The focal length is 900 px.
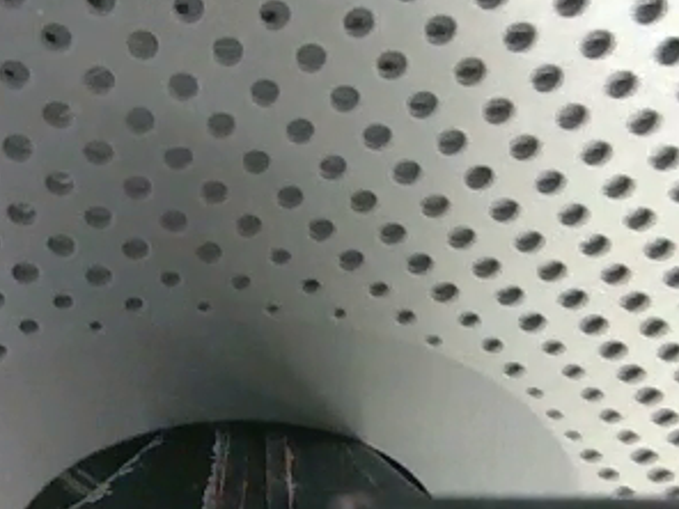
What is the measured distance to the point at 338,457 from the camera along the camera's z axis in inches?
3.85

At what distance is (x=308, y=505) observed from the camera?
83 mm

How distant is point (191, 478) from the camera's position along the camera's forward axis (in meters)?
0.089

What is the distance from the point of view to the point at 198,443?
102 mm

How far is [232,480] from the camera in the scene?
9.1 centimetres

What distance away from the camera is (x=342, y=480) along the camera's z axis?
89 mm
